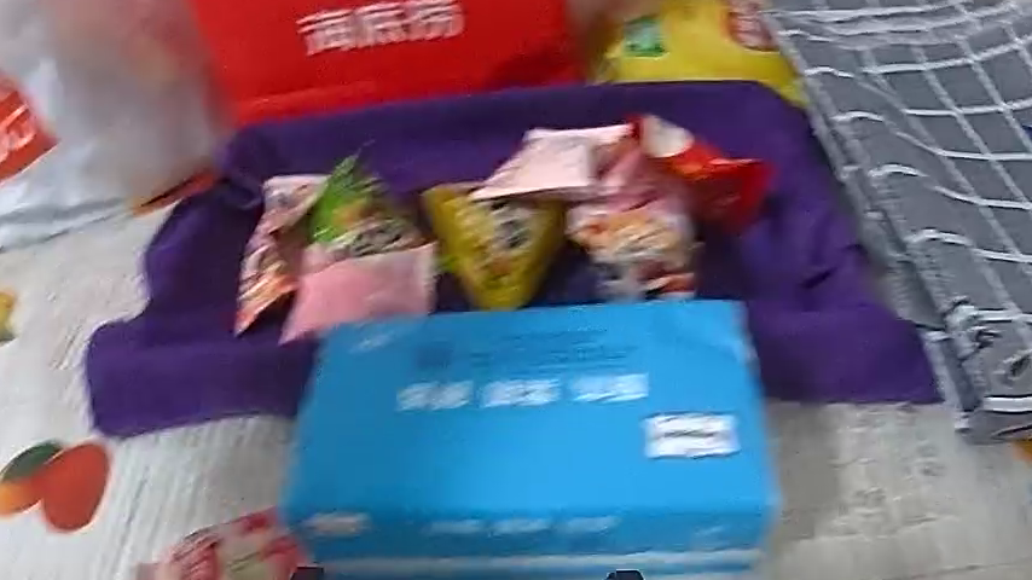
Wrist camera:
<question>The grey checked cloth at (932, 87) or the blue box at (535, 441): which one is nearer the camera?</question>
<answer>The blue box, by the look of it.</answer>
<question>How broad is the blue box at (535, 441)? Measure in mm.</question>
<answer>About 91 millimetres.</answer>
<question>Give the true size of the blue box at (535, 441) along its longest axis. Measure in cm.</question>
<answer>It's 15.2 centimetres long.</answer>
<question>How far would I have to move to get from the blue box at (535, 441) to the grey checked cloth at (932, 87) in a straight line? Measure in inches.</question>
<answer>That's roughly 14.3 inches.</answer>
